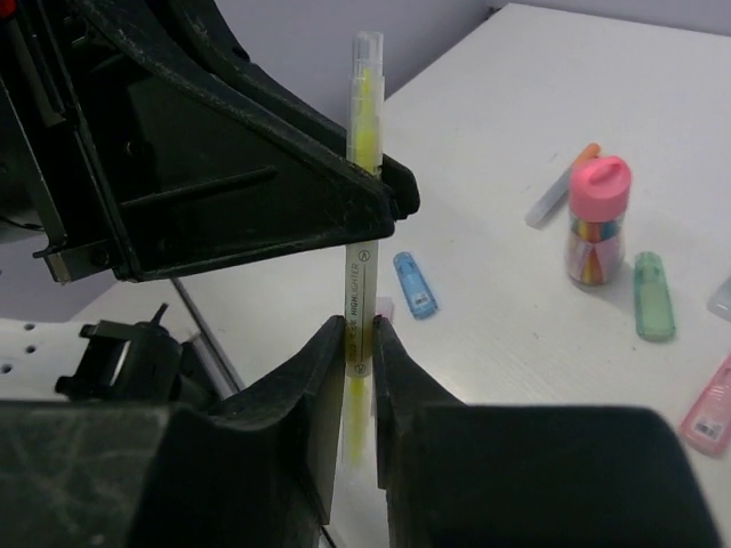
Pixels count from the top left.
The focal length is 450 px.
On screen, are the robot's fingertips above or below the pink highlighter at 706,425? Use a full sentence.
In the photo, the robot's fingertips are above the pink highlighter at 706,425.

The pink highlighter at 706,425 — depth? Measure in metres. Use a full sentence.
The pink highlighter at 706,425 is at a depth of 0.309 meters.

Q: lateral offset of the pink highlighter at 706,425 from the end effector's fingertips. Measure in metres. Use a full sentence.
The lateral shift required before the jaws line up with the pink highlighter at 706,425 is 0.237 meters right.

